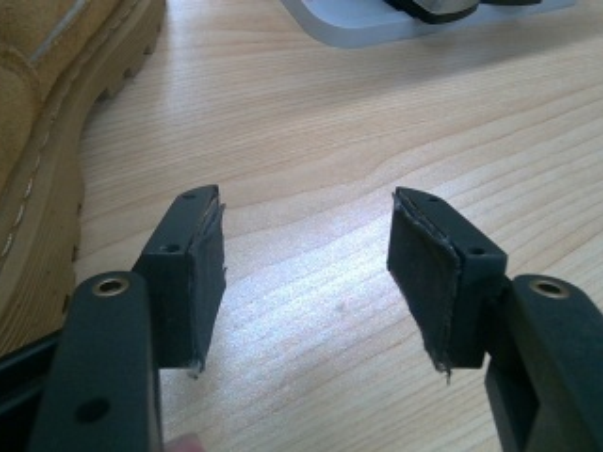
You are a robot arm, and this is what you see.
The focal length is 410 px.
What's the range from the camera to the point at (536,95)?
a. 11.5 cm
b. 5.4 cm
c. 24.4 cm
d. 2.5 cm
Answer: c
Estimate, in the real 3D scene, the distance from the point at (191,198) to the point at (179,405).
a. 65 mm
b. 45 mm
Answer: a
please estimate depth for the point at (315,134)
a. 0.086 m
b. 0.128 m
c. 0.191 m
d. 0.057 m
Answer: c
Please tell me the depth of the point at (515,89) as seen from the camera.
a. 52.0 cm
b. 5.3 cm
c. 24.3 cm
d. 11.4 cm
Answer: c
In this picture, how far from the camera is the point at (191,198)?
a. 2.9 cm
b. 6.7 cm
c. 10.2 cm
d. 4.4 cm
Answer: c
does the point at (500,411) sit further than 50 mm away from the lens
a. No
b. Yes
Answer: b
